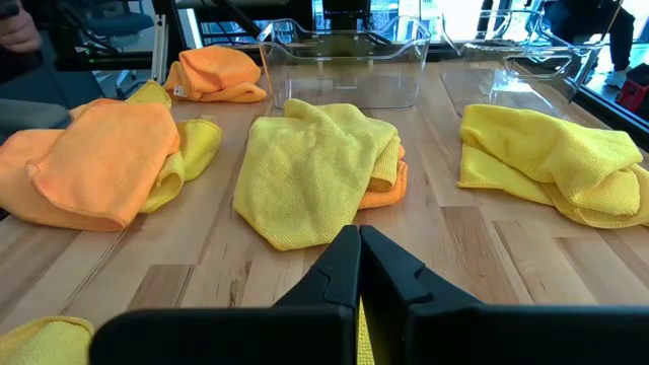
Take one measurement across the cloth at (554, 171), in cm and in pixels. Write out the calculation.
True span ≈ 8.5 cm
Edge pixels: (547, 204), (566, 122)
Span in pixels = √((566 - 547)² + (204 - 122)²) = 84 px
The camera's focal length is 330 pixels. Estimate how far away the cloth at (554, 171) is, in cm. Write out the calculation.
Distance = focal length × true span / span in pixels = 330 × 8.5 / 84 = 33.4 cm
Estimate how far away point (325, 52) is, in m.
0.51
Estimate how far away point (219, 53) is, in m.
0.57
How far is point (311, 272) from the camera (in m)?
0.07
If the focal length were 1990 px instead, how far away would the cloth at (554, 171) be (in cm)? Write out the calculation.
Distance = focal length × true span / span in pixels = 1990 × 8.5 / 84 = 201.4 cm
